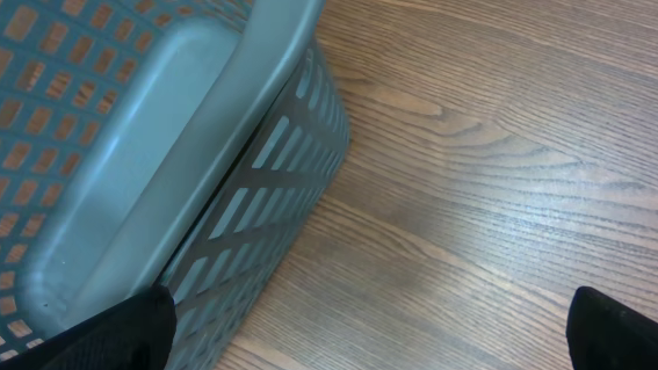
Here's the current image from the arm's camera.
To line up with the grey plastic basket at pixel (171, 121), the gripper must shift left.
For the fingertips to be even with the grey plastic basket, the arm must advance 31 centimetres.
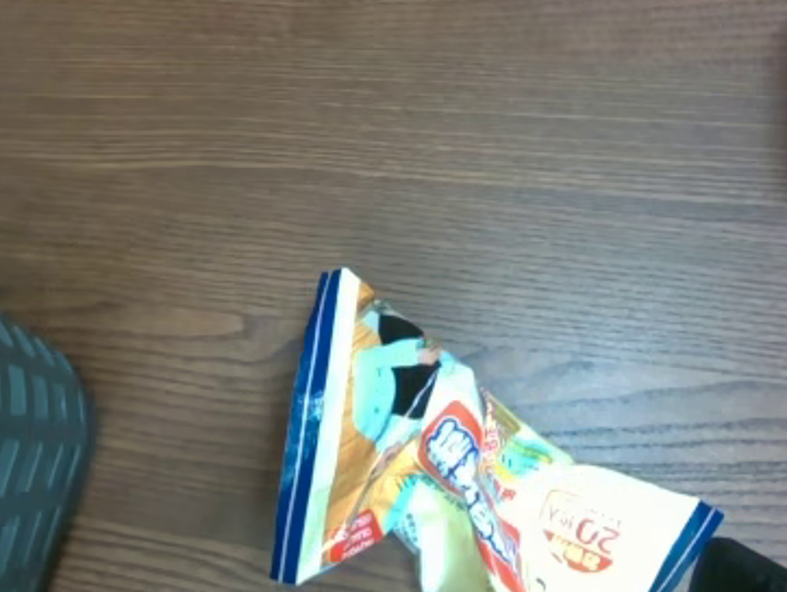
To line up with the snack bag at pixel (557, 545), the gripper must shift right.
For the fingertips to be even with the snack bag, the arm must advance 17 centimetres.
